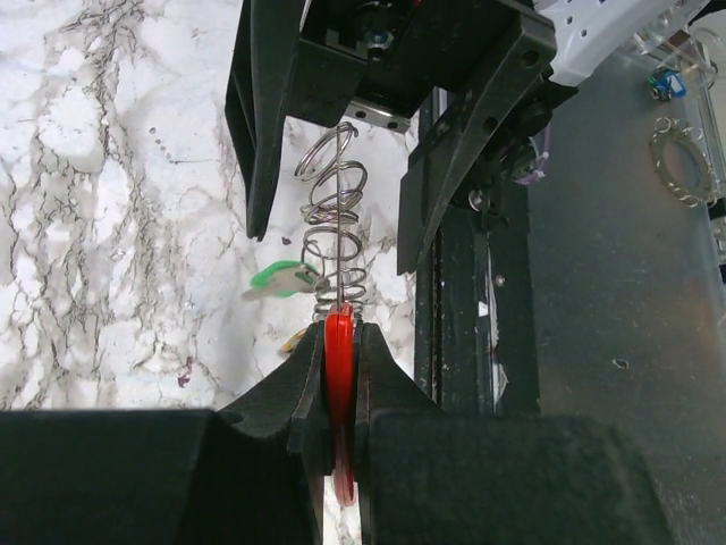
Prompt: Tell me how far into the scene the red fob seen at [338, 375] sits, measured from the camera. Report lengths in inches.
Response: Around 4.4 in

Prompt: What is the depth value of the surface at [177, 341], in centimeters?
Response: Around 36.1 cm

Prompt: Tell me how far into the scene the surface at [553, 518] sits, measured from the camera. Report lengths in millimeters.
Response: Around 29 mm

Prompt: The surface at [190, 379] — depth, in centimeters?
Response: Around 35.6 cm

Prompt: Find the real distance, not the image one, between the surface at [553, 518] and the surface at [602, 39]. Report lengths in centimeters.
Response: Around 44.1 cm

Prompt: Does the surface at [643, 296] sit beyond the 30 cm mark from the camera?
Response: Yes

